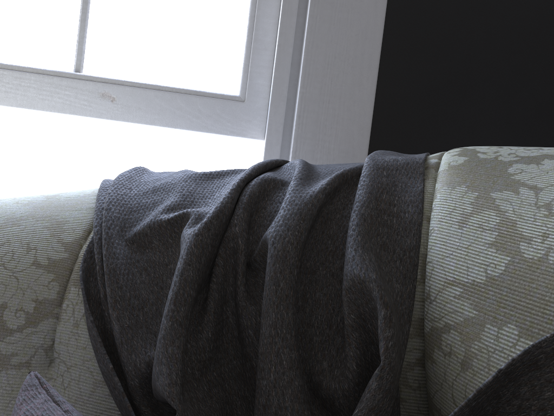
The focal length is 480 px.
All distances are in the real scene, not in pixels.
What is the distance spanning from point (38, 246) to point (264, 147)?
2.10 ft

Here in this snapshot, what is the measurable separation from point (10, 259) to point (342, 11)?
2.87ft

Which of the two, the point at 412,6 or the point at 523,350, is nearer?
the point at 523,350

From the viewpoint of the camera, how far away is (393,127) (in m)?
1.26

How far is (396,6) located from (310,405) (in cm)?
111

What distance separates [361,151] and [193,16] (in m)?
0.53

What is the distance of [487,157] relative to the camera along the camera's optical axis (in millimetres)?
503

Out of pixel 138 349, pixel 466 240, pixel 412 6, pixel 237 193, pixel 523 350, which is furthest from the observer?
pixel 412 6

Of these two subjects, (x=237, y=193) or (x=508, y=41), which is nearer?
(x=237, y=193)

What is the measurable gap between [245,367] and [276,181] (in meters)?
0.23

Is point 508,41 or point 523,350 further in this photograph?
point 508,41

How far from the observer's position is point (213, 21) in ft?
3.89

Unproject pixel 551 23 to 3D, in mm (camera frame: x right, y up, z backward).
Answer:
(730, 518, -1278)

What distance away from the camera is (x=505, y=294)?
383 mm

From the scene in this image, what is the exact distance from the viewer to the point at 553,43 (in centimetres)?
128

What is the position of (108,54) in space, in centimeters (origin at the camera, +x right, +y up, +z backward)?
(-41, 40, -117)

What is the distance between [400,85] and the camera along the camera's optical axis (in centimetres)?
126

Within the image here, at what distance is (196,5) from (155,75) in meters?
0.20

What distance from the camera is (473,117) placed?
4.17 feet

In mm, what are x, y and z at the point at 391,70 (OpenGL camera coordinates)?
(300, 383, -1252)

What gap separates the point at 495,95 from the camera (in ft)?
4.18

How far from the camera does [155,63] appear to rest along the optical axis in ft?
3.87

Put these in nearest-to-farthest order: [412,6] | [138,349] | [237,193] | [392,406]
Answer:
[392,406], [138,349], [237,193], [412,6]
